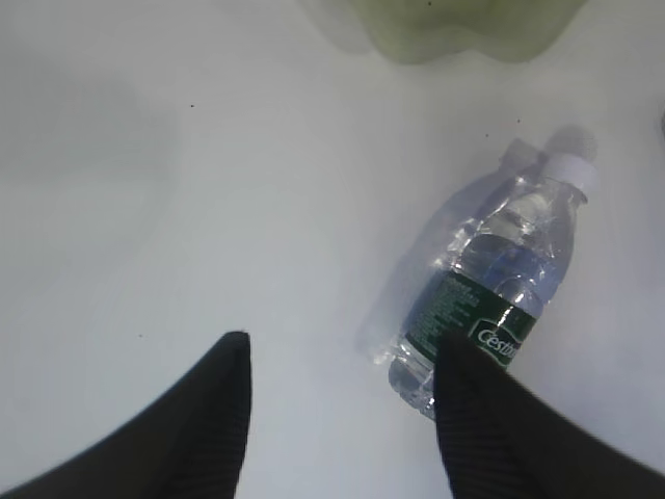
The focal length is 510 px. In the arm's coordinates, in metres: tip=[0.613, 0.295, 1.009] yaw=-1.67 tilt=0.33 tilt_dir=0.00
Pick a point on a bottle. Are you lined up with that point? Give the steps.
Bottle: at (504, 267)
Where the gripper would land: (349, 265)
Offset right in the image ≈ 0.090 m
Offset up in the image ≈ 0.005 m
Image right, in the arm's axes = (cos(yaw), sin(yaw)) = (cos(-1.67), sin(-1.67)) = (-0.099, -0.995)
Image up, in the arm's axes = (-sin(yaw), cos(yaw)) = (0.995, -0.099)
Move = offset right · image right + offset up · image up = 0.090 · (-0.099, -0.995) + 0.005 · (0.995, -0.099) = (-0.004, -0.090) m
New position = tip + move = (0.613, 0.295) + (-0.004, -0.090) = (0.609, 0.205) m
Distance to move = √((-0.004)² + (-0.090)²) = 0.090 m
Lined up (within 0.02 m)? 0.090 ≥ 0.02, so no
